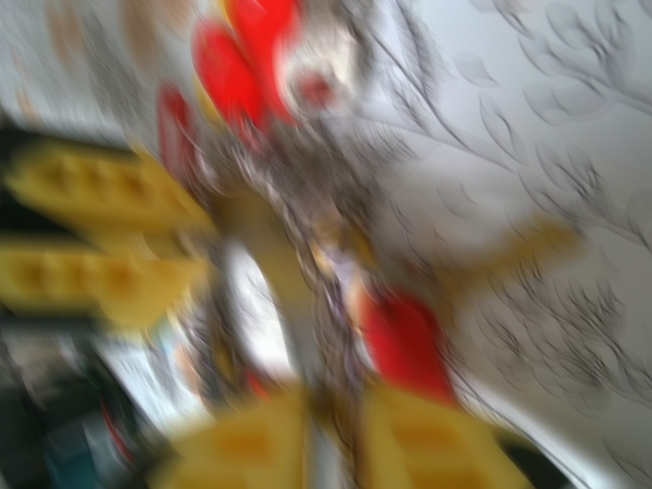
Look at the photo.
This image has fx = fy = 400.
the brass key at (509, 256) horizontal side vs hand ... Right.
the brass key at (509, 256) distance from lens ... 8 cm.
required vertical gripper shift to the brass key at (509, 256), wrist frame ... Up 3 cm.
